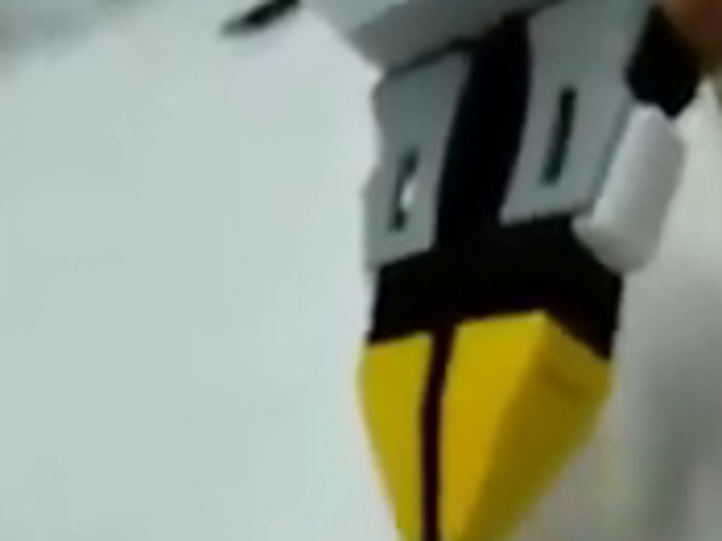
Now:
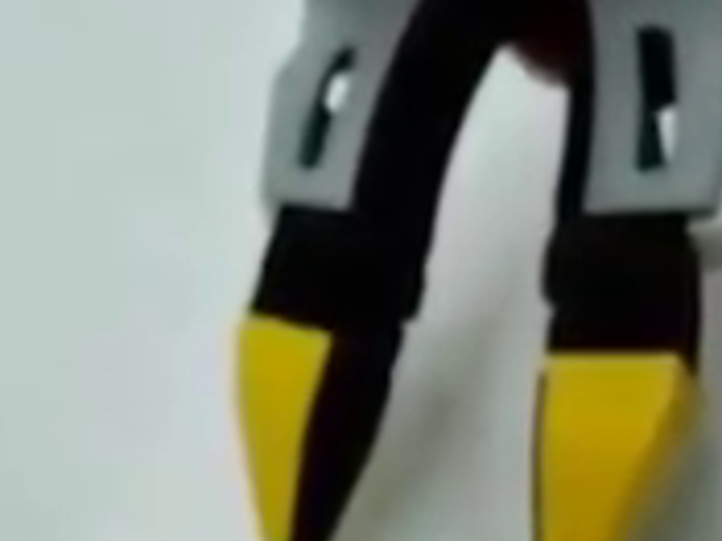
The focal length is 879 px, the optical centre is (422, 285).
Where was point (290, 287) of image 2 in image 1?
moved
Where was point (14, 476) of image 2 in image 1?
[156, 535]
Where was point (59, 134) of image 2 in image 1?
[173, 255]
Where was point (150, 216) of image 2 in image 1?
[257, 326]
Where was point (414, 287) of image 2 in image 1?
moved
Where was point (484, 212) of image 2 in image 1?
hidden
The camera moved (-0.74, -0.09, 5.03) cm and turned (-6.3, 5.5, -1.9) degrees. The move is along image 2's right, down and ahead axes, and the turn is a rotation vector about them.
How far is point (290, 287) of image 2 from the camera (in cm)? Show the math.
Same point in image 1: it moved, so can't triangulate
Estimated depth ≈ 15.6 cm
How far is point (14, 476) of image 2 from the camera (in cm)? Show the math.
Same point in image 1: (156, 535)
Lens distortion: too large to triangulate
Estimated depth ≈ 17.6 cm
